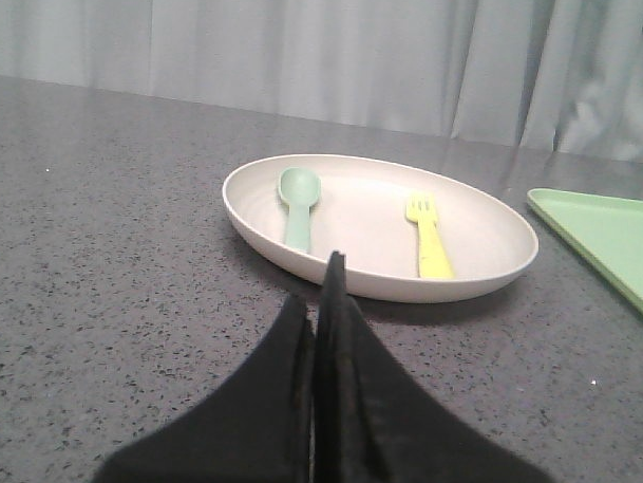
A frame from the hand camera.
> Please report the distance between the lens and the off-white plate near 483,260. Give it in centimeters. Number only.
37.3
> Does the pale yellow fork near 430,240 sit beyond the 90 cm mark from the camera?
no
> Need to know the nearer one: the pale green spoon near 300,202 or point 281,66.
pale green spoon near 300,202
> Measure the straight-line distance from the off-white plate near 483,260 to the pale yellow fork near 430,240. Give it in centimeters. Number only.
4.0
